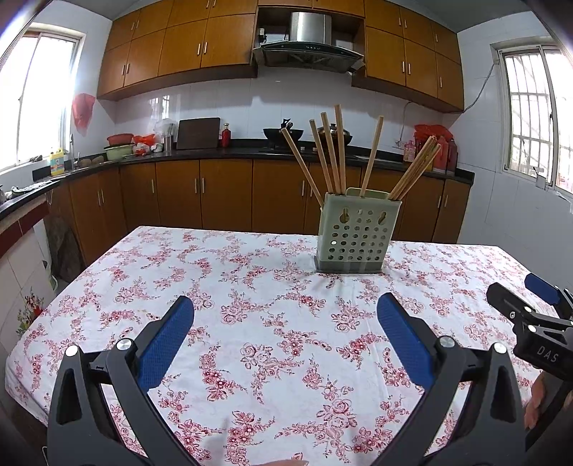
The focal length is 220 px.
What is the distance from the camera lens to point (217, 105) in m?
1.737

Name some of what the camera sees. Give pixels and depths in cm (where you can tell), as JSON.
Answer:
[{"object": "flowered tablecloth", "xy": [272, 344], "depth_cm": 23.4}, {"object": "wooden chopsticks", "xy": [331, 152]}, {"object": "pale green perforated holder", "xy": [357, 232], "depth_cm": 35.7}]

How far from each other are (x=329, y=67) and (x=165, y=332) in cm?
214.8

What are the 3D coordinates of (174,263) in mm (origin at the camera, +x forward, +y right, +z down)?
(372, -206, 57)

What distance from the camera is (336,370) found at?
20.2cm

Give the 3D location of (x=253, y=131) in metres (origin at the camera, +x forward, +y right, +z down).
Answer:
(1.844, -0.297, -0.922)

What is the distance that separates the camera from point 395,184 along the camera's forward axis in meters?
1.487

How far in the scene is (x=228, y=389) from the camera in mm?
173

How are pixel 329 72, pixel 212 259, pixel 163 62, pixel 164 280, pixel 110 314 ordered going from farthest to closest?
1. pixel 329 72
2. pixel 163 62
3. pixel 212 259
4. pixel 164 280
5. pixel 110 314

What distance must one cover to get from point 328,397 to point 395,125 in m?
2.306

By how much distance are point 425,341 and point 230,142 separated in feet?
6.799

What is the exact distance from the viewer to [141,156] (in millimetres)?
1481

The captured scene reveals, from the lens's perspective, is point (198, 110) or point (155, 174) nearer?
point (155, 174)

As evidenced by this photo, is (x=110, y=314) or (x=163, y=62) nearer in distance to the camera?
(x=110, y=314)

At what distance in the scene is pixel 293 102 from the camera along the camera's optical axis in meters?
1.751

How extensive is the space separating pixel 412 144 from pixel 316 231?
1353 millimetres

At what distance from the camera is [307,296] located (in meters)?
0.322

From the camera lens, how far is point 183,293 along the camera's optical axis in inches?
11.87
